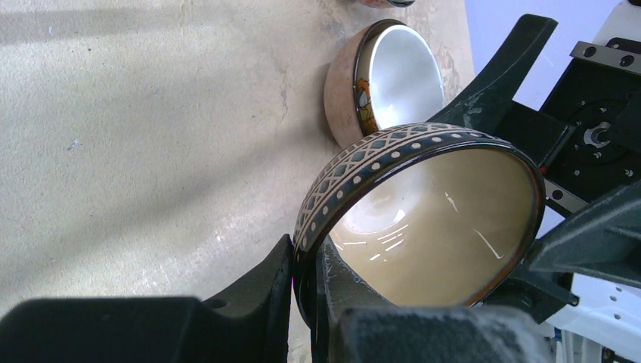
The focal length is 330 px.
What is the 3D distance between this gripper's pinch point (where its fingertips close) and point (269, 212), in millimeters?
121

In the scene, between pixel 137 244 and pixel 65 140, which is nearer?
pixel 65 140

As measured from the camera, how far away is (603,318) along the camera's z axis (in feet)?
1.045

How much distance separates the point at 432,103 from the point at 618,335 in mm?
292

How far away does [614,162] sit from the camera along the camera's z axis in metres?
0.179

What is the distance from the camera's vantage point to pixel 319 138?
0.301 meters

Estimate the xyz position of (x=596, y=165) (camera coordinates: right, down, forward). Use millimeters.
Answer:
(156, -11, 185)

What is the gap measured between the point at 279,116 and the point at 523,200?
19.0cm

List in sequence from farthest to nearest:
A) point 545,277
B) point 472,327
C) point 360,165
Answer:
point 545,277
point 360,165
point 472,327

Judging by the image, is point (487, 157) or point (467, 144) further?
point (487, 157)

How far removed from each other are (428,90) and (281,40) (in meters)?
0.147

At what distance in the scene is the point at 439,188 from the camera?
15.6 centimetres

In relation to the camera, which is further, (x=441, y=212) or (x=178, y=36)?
(x=178, y=36)

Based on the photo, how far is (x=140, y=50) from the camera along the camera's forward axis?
0.640ft

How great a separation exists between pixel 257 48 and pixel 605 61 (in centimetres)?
22.6

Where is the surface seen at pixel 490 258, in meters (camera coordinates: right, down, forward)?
(0.081, 0.036, 0.158)

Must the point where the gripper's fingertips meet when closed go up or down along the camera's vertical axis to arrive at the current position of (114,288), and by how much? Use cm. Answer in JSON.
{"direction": "down", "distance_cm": 3.5}

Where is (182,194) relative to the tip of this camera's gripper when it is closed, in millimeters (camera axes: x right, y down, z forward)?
(-86, -18, 65)

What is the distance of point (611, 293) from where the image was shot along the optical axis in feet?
1.095

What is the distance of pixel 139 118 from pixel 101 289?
0.331 ft

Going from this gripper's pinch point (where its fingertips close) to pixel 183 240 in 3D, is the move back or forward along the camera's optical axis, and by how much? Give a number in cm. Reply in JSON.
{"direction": "forward", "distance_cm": 6.6}

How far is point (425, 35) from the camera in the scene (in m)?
0.442

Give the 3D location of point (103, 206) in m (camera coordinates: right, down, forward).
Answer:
(-0.125, 0.012, 0.182)

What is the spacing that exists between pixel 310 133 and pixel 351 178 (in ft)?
0.635

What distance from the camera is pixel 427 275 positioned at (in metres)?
0.165

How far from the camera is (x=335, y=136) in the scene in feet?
0.927

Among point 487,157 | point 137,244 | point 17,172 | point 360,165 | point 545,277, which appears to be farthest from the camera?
point 545,277
